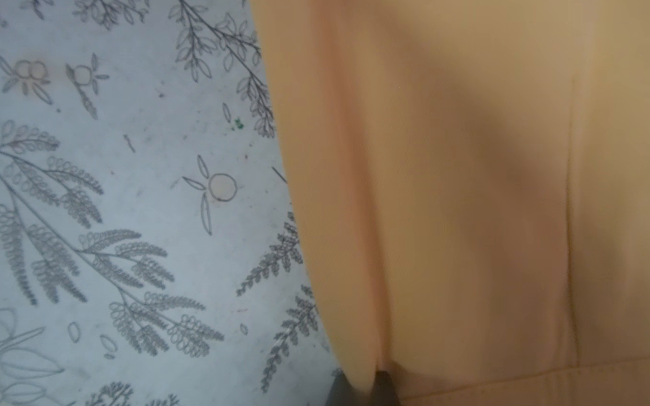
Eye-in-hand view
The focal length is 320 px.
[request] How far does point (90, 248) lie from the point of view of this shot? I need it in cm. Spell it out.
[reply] Eleven centimetres
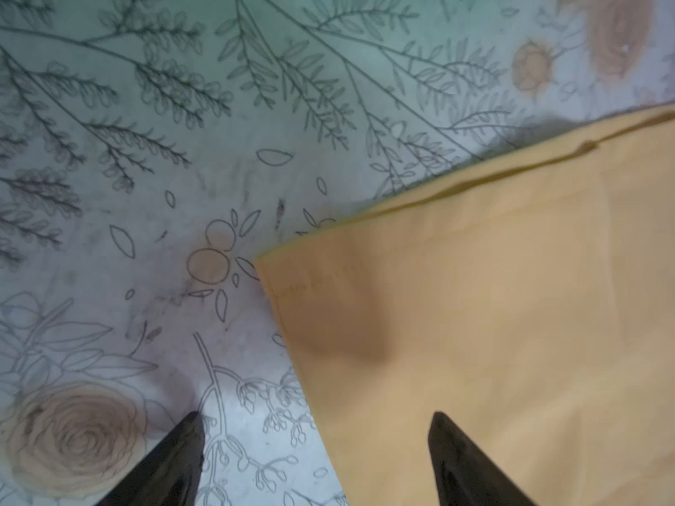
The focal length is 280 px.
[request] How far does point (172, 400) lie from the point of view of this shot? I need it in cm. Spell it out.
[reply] Nine centimetres
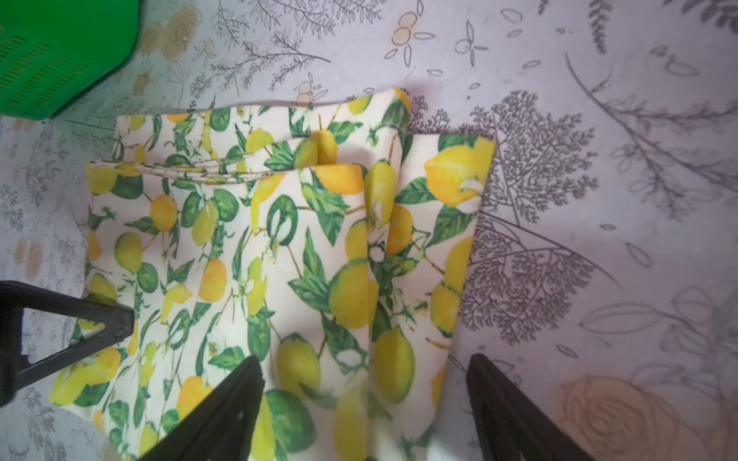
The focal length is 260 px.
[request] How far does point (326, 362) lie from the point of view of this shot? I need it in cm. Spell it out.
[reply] Ten centimetres
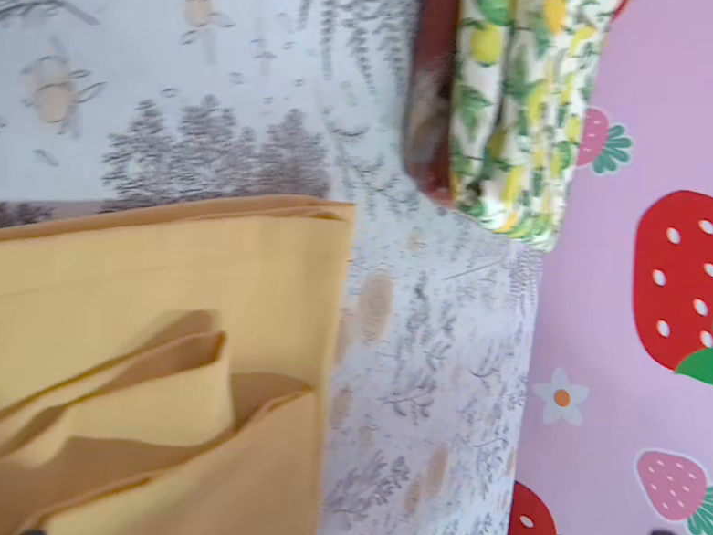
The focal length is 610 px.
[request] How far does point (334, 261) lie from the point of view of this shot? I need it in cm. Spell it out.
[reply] Twenty-six centimetres
